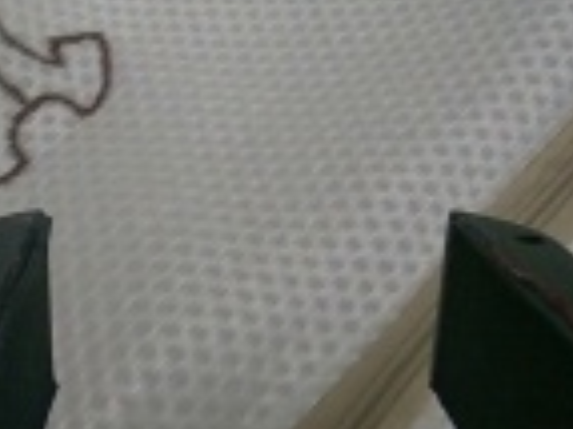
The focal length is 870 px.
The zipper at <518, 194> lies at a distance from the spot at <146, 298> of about 0.077 m.
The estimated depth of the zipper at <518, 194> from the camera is 0.180 m.
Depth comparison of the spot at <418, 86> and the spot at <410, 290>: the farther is the spot at <418, 86>.
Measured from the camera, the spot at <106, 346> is 0.146 m away.
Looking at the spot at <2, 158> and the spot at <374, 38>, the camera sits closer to the spot at <2, 158>.
